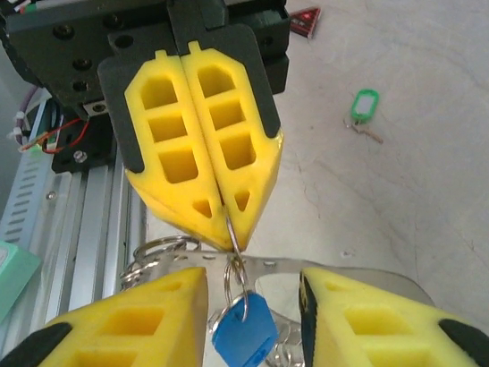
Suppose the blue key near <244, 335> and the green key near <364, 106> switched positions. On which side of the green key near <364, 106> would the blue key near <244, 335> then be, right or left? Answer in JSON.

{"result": "right"}

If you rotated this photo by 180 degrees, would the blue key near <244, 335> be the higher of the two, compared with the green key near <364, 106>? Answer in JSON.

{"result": "yes"}

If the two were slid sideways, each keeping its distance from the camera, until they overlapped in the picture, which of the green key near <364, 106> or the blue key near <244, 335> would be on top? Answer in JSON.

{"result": "the blue key"}

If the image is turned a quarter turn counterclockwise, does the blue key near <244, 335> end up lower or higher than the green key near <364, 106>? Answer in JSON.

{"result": "lower"}

